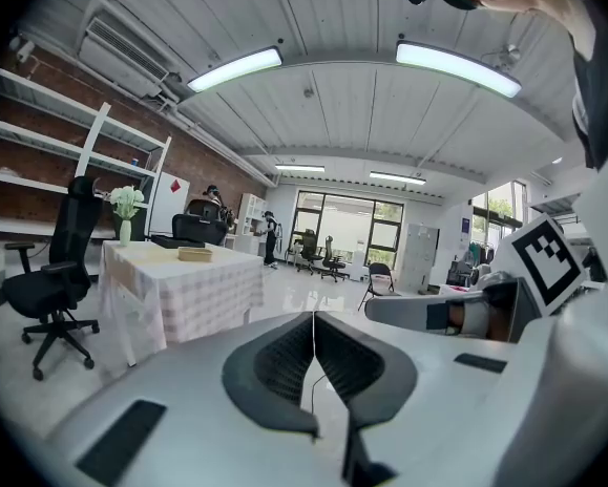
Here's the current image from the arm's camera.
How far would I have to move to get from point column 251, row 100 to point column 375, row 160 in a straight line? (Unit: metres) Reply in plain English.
The distance is about 2.39 m.
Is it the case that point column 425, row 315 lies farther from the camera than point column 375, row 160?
No
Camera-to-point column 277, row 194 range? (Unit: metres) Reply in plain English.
5.08 m or so.
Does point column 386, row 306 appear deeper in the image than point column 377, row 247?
No
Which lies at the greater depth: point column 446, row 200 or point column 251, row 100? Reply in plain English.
Farther: point column 446, row 200
